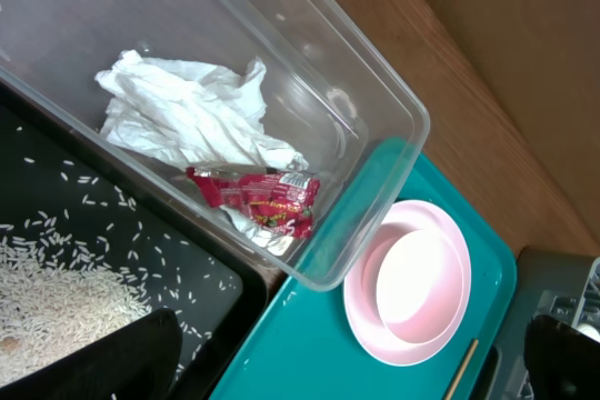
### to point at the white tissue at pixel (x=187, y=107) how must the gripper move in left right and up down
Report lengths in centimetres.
12.6 to the left; 1.7 up

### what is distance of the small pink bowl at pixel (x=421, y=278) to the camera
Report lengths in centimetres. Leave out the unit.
43.8

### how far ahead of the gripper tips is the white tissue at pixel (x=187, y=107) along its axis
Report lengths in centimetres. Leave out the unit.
20.3

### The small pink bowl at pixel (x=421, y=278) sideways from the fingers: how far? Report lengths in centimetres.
8.0 to the right

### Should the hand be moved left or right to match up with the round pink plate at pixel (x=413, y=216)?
right

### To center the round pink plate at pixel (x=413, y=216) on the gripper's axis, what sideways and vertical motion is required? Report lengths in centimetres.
6.8 to the right; 13.0 down

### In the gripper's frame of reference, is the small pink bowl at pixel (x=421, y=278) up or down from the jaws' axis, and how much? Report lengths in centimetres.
20.5 down

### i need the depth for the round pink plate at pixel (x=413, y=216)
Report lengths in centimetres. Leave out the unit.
42.5

